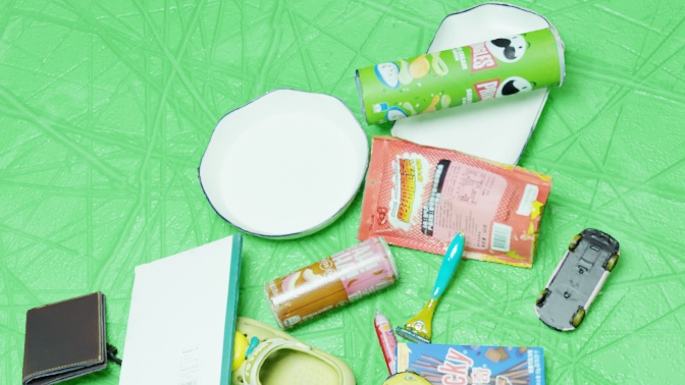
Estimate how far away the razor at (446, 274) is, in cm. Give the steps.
Edge pixels: (464, 237), (403, 337)
Real size across the line of sight ≈ 12.9 cm
Size in pixels = √((464 − 403)² + (337 − 237)²) = 117 px
Focal length ≈ 940 px
Distance = focal length × real size / size in pixels = 940 × 12.9 / 117 = 103.6 cm
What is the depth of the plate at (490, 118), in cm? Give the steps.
Edge pixels: (520, 7), (452, 149)
Real size across the line of sight ≈ 19.2 cm
Size in pixels = √((520 − 452)² + (149 − 7)²) = 157 px
Distance = focal length × real size / size in pixels = 940 × 19.2 / 157 = 115.0 cm
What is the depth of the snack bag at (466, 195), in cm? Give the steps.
Edge pixels: (365, 183), (543, 213)
Real size across the line of sight ≈ 20.3 cm
Size in pixels = √((543 − 365)² + (213 − 183)²) = 181 px
Distance = focal length × real size / size in pixels = 940 × 20.3 / 181 = 105.4 cm
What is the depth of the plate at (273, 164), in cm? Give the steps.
Edge pixels: (199, 164), (367, 164)
Real size across the line of sight ≈ 20.3 cm
Size in pixels = 367 − 199 = 168 px
Distance = focal length × real size / size in pixels = 940 × 20.3 / 168 = 113.6 cm
